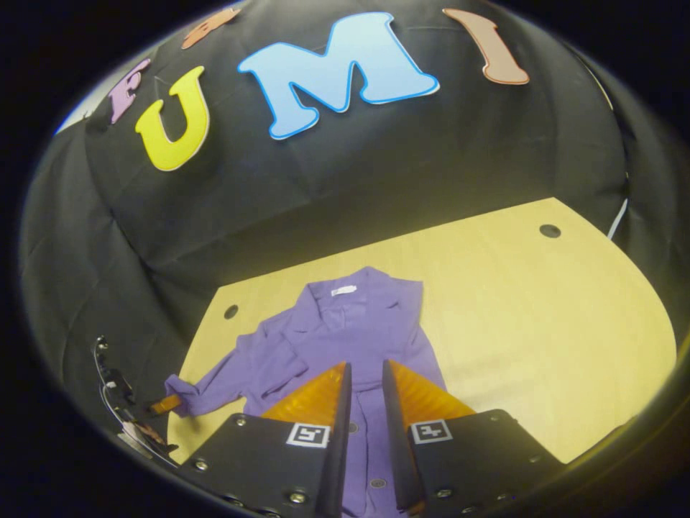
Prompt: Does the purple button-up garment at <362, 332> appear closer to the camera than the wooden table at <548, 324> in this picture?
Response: No.

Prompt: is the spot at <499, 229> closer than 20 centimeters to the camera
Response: No.

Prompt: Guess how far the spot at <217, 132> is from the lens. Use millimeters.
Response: 414 millimeters.

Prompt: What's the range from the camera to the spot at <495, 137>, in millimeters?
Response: 383 millimeters.

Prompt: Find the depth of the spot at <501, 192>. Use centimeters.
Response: 48.9 centimeters.

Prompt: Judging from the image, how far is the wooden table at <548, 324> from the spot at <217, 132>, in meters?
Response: 0.797 meters.

